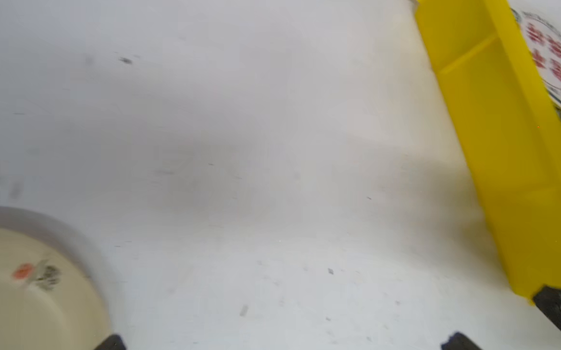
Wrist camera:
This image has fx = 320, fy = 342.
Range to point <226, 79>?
27.3 cm
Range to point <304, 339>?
24.1 cm
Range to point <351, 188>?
29.5 cm
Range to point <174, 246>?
22.1 cm
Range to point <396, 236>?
30.1 cm
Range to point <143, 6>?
26.0 cm
